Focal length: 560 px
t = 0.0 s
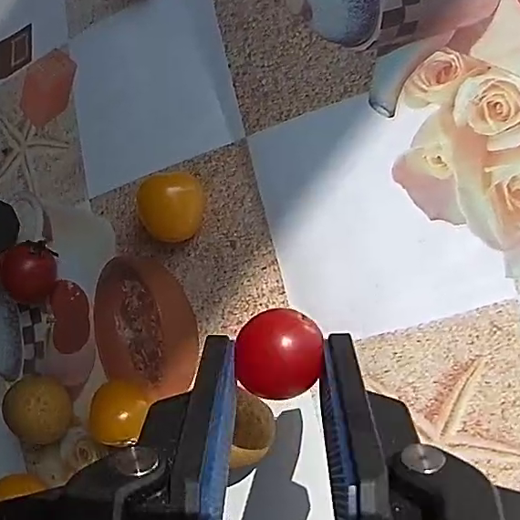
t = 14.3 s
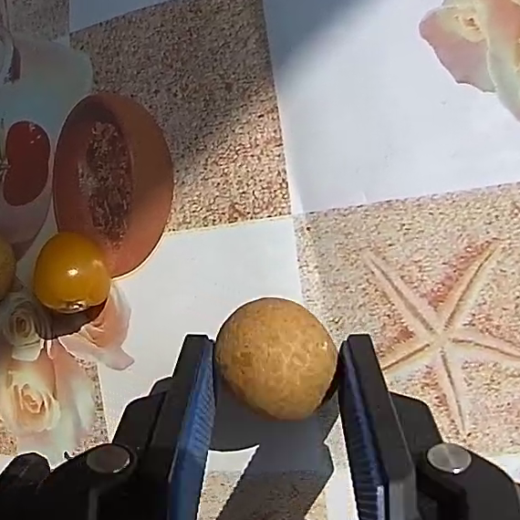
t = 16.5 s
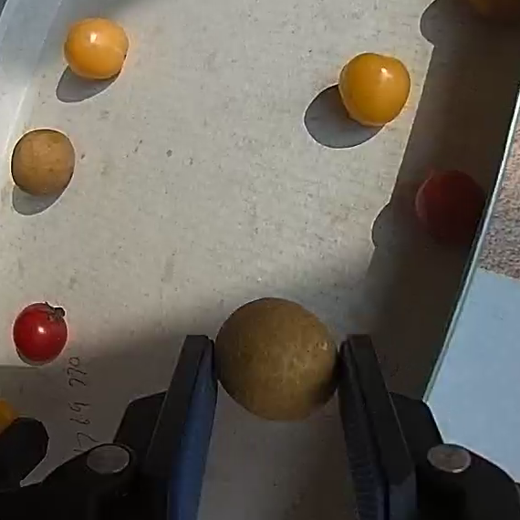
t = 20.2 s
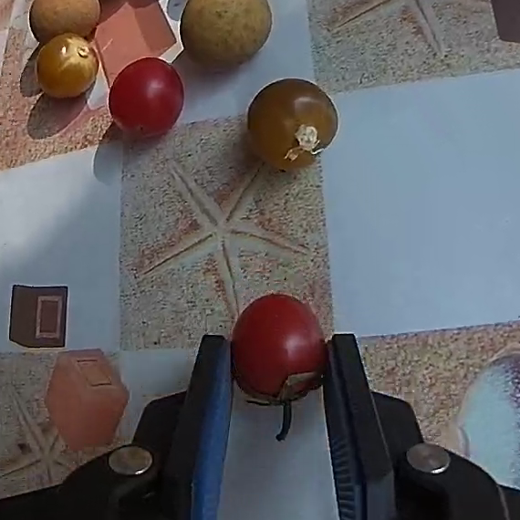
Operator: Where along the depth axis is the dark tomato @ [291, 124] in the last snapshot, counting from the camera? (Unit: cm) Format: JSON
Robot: {"result_cm": 13.3}
